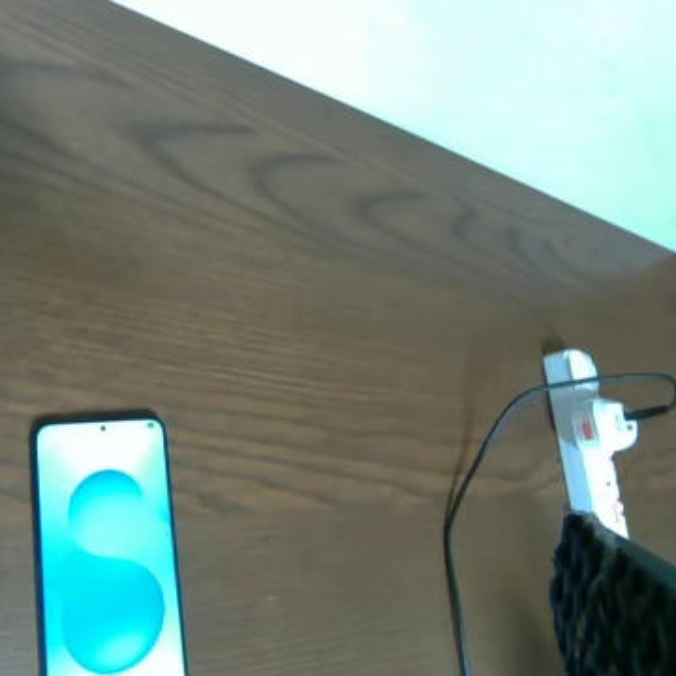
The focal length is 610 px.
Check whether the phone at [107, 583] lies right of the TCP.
no
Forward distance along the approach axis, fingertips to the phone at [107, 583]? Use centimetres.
15.7
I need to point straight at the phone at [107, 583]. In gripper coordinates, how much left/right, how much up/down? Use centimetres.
left by 8.6, then down by 18.1
